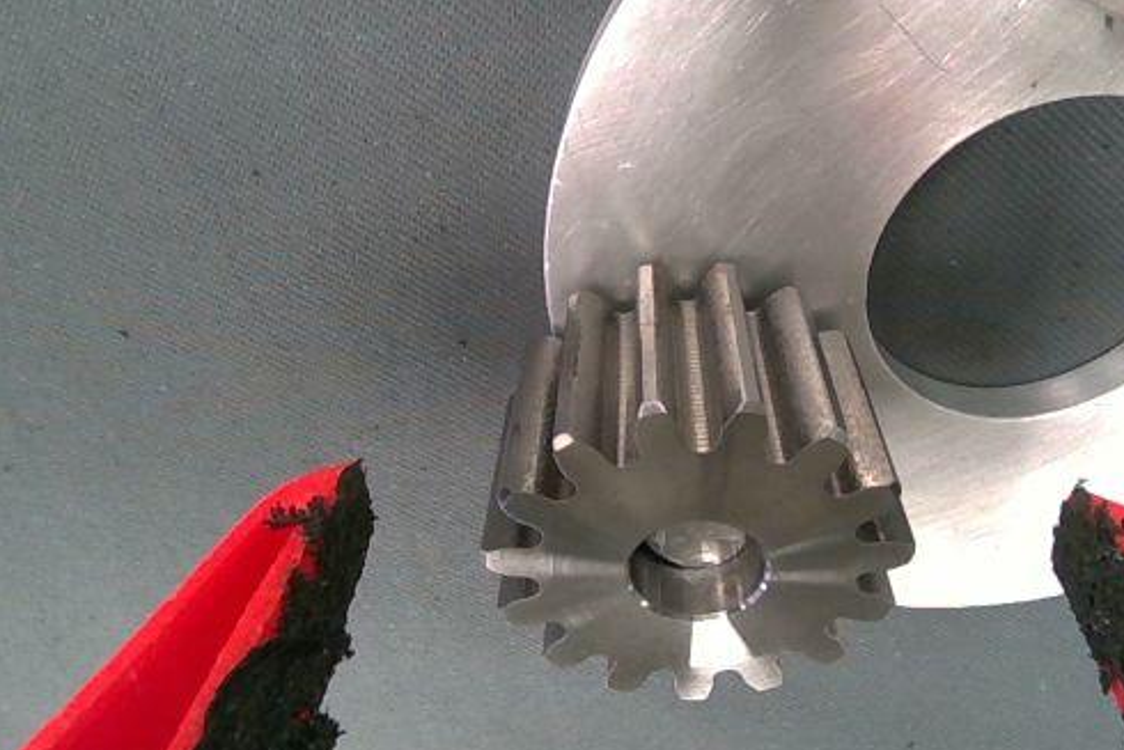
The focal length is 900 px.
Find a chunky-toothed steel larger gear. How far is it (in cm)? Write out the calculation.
Position in the image: (696, 508)
Edges: (486, 550), (873, 421)
Size in the image = √((873 − 486)² + (550 − 421)²) = 408 px
True size ≈ 4.6 cm
Depth = focal length × true size ÷ size in the image = 900 × 4.6 ÷ 408 = 10.1 cm
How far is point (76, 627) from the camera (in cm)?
17.1
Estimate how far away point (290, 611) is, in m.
0.08
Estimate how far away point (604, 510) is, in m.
0.10
